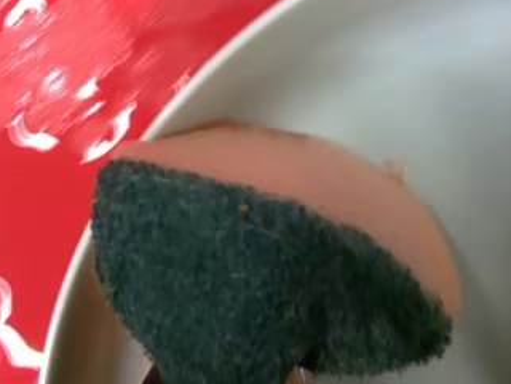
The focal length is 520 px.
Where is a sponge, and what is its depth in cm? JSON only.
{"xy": [273, 263], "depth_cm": 6.7}
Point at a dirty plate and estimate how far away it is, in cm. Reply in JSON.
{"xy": [497, 52], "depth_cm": 8.6}
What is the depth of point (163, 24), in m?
0.097
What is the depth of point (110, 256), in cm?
7.0
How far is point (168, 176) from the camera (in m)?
0.068
